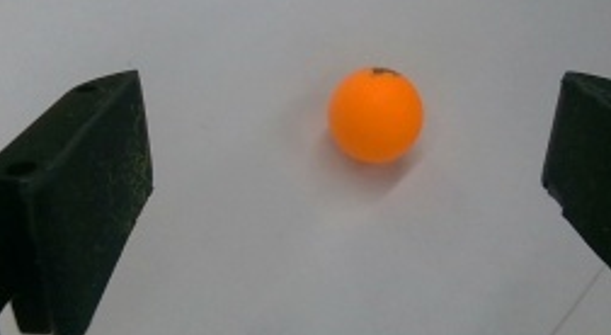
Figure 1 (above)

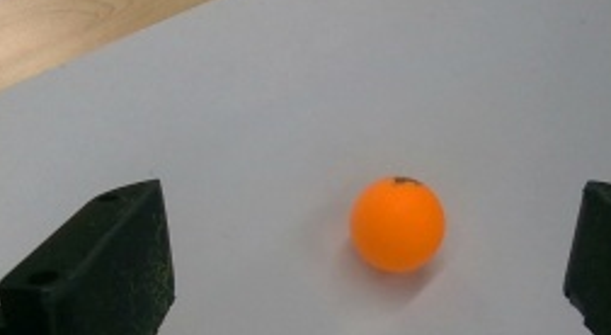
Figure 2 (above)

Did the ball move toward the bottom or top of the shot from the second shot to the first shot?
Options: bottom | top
top

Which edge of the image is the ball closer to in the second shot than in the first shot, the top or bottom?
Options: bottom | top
bottom

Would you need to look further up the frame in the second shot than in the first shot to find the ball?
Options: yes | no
no

